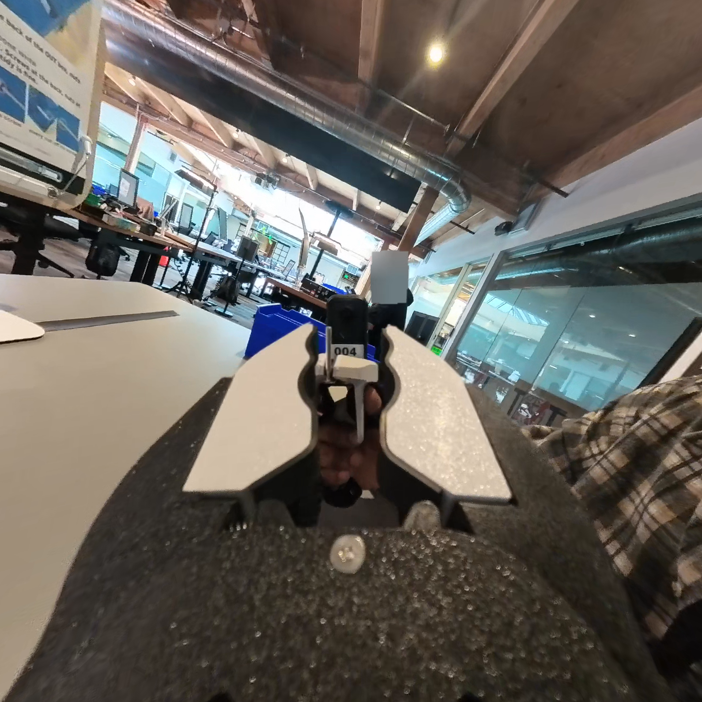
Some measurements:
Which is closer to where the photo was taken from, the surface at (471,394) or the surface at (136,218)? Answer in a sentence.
Depth-wise, of the surface at (471,394) and the surface at (136,218), the nearer is the surface at (471,394).

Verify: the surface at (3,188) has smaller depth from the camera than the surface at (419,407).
no

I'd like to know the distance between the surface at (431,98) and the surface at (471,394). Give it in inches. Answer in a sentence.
The distance from the surface at (431,98) to the surface at (471,394) is 171.2 inches.

